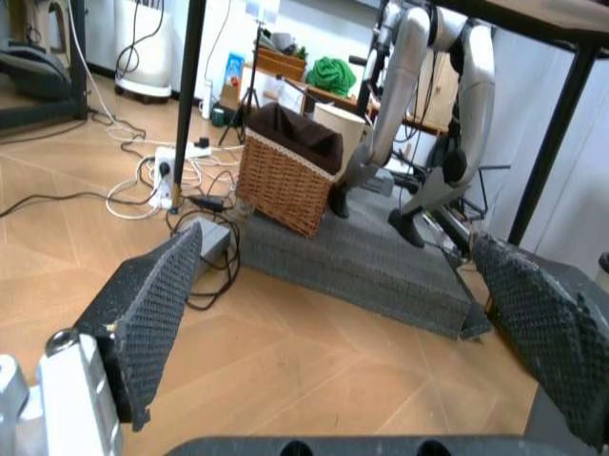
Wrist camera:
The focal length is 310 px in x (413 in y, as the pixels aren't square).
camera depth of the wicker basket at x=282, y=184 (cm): 100.7
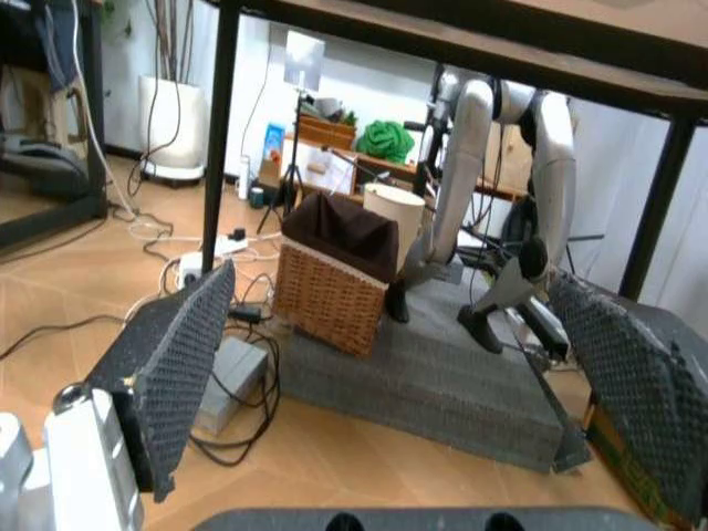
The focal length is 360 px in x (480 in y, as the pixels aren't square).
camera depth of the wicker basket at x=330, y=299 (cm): 98.6
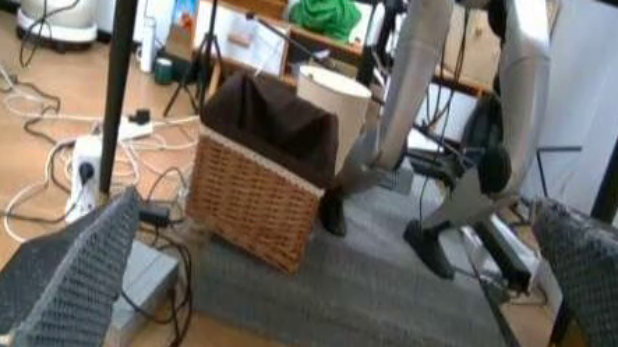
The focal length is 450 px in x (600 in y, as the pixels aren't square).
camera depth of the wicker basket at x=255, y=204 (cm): 105.4
